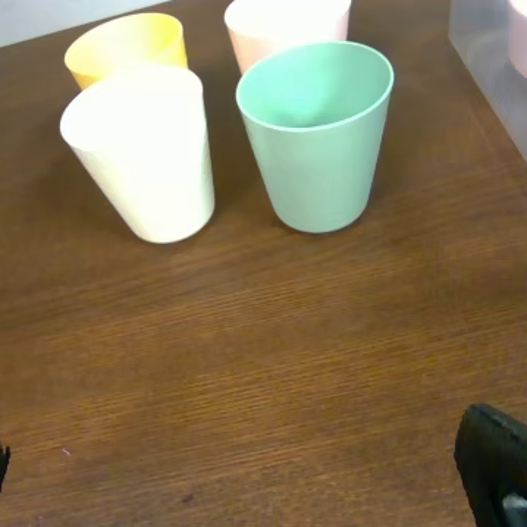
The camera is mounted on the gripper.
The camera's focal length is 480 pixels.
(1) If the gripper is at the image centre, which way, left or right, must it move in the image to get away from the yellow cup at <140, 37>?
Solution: right
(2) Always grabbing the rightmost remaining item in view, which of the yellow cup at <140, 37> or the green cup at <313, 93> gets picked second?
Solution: the yellow cup
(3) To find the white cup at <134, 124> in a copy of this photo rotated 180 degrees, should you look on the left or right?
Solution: right
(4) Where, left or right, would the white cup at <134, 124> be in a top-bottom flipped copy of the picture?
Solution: left
